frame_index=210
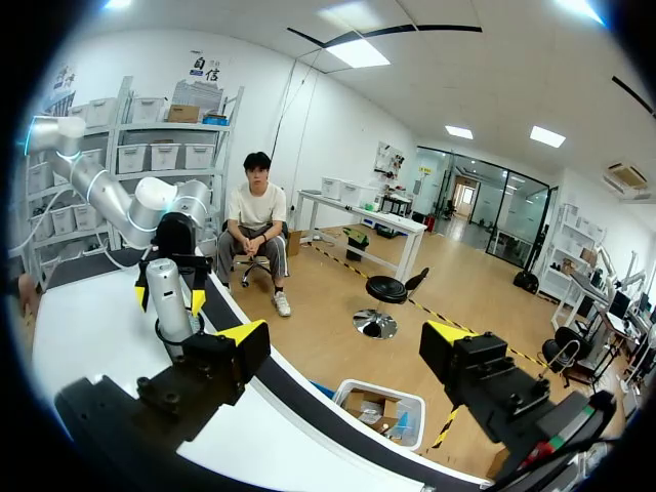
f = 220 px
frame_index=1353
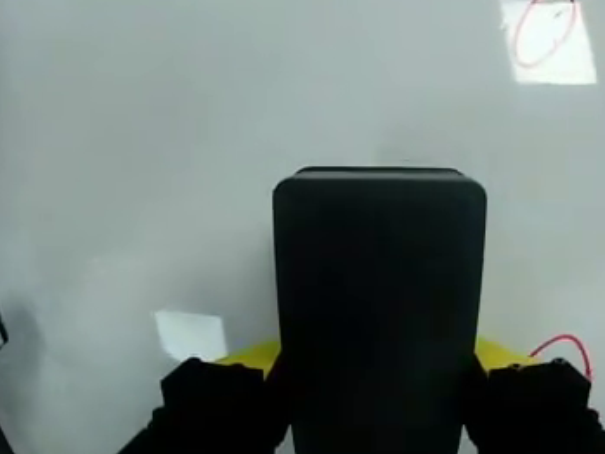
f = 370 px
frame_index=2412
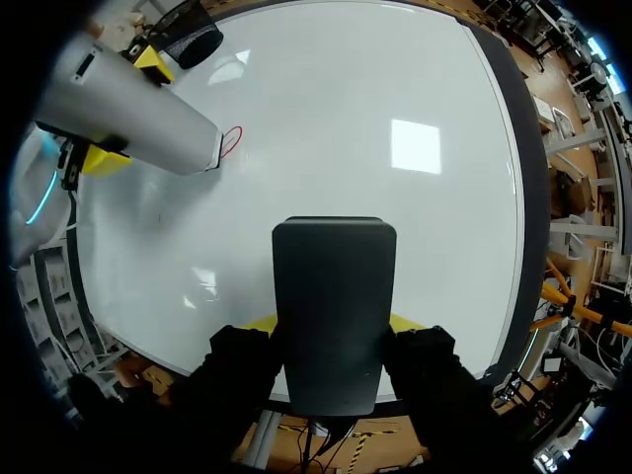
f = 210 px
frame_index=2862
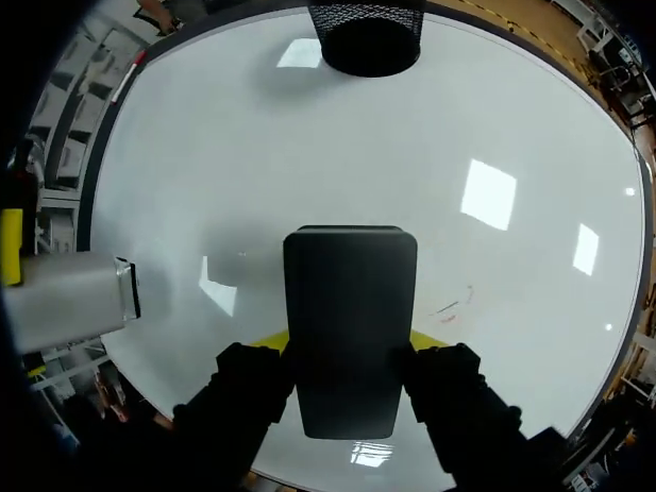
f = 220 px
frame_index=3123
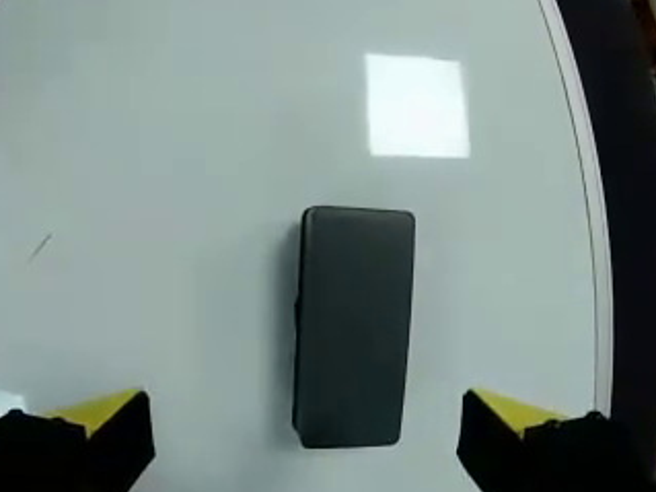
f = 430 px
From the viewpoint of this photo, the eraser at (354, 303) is 18 cm away.
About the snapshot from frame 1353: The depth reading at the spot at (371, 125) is 13 cm.
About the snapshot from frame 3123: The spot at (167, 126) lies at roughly 21 cm from the camera.
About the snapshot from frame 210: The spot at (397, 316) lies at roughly 186 cm from the camera.
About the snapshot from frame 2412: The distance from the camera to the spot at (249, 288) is 20 cm.
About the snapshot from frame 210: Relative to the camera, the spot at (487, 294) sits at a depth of 256 cm.
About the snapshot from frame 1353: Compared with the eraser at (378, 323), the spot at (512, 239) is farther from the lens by 4 cm.
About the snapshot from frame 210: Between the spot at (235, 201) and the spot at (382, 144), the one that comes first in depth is the spot at (235, 201).
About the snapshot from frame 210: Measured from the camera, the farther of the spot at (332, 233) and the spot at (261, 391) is the spot at (332, 233).
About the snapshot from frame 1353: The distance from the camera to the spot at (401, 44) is 12 cm.
